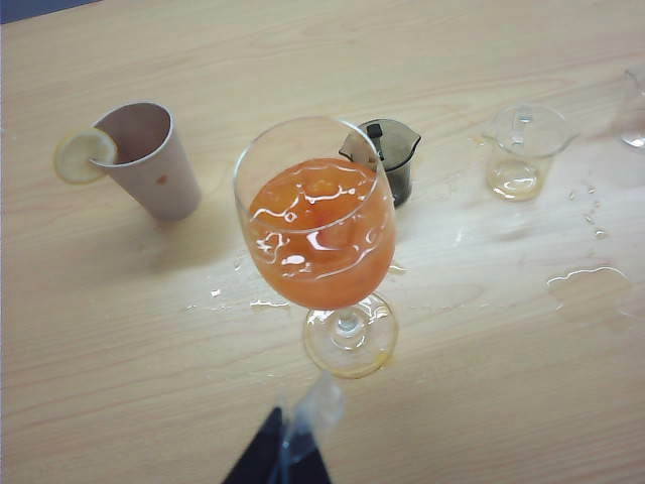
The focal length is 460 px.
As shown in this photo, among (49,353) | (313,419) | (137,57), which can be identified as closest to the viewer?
(313,419)

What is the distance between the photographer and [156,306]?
40.3 centimetres

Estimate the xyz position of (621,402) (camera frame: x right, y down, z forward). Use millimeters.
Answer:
(200, 110, 316)

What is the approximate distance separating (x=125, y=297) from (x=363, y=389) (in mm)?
227

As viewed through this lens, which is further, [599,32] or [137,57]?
[137,57]

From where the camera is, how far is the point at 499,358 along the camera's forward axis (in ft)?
1.123

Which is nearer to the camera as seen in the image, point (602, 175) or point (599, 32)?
point (602, 175)

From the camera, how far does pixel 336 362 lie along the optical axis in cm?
35.6

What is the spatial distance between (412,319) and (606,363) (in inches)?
5.49

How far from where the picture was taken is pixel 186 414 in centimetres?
35.1

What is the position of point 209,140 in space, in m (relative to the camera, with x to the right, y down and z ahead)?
(-0.133, -0.112, 0.501)

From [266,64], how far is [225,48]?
68 mm

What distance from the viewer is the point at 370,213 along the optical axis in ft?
0.681

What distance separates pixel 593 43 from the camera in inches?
19.61

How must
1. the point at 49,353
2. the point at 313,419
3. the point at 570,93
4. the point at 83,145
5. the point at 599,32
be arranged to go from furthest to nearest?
the point at 599,32 > the point at 570,93 > the point at 49,353 > the point at 83,145 > the point at 313,419

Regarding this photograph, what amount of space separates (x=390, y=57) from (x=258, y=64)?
0.159m

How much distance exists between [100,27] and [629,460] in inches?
30.01

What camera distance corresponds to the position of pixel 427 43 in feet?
1.751

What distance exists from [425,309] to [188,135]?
1.058 ft

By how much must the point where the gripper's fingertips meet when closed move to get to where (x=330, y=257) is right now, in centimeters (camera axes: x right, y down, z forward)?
(0.9, -3.1, 11.0)

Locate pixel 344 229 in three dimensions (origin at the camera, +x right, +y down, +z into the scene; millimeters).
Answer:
(6, -6, 200)

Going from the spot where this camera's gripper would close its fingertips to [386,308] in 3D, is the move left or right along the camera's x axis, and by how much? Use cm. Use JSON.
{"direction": "right", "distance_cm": 5.5}

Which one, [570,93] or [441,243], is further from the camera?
[570,93]

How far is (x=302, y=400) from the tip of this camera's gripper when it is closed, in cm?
26.4

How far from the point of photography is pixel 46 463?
346mm

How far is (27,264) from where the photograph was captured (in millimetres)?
445

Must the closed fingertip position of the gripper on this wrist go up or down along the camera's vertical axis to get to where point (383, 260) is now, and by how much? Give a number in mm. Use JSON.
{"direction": "up", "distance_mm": 29}
